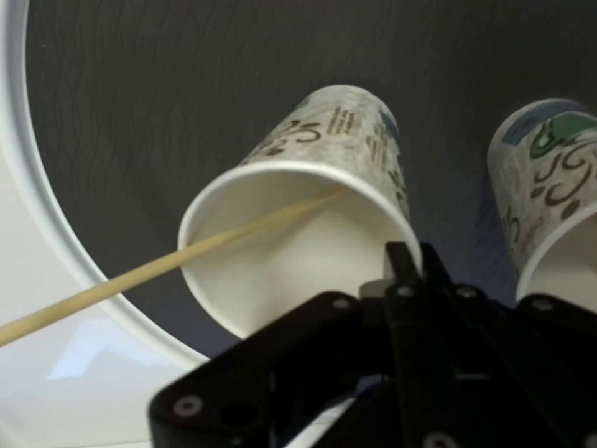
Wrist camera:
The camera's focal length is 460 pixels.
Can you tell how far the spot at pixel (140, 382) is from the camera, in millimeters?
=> 449 millimeters
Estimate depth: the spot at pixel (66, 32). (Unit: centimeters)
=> 24.2 centimeters
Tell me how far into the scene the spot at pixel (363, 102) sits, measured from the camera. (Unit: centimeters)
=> 21.8 centimeters
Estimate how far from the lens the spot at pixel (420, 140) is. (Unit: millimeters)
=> 257 millimeters
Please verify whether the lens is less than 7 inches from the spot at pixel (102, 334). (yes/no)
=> no
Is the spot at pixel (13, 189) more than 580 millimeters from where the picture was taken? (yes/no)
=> no
